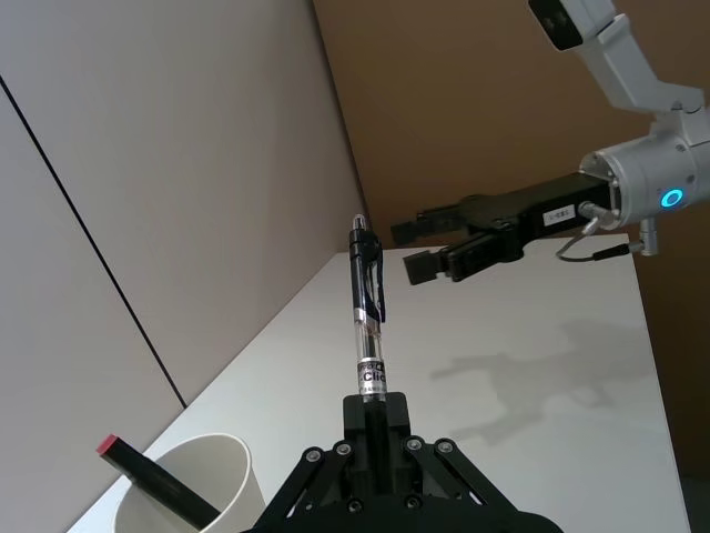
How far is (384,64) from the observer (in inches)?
30.35

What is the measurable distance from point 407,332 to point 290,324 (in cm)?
18.8

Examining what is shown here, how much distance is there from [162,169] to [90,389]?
262mm

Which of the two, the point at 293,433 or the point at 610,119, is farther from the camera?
the point at 610,119

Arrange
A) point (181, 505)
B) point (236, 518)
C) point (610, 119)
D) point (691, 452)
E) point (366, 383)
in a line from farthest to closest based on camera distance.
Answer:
point (691, 452), point (610, 119), point (181, 505), point (236, 518), point (366, 383)

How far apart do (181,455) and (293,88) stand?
63.2cm

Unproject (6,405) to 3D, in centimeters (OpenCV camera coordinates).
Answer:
(-31.2, 12.9, 38.5)

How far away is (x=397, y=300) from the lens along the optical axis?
26.41 inches

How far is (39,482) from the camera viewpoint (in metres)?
0.405

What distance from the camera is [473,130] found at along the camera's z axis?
760mm

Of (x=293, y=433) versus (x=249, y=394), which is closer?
(x=293, y=433)

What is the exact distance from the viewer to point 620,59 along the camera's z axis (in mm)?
279

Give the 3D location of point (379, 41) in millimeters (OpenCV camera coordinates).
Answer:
(40, -379, 755)

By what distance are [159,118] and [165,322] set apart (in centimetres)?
24.9

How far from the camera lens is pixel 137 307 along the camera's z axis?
499 millimetres

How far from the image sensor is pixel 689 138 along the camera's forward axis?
289mm

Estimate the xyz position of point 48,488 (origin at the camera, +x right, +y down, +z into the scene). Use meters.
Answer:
(-0.293, 0.216, 0.411)

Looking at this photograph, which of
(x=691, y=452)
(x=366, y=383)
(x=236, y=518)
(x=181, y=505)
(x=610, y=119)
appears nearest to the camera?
(x=366, y=383)

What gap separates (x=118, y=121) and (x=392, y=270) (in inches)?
18.48

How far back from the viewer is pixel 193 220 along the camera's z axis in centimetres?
57.2

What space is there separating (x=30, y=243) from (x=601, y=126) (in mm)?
762

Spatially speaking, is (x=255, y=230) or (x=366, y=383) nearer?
(x=366, y=383)

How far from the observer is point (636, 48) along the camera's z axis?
0.914ft
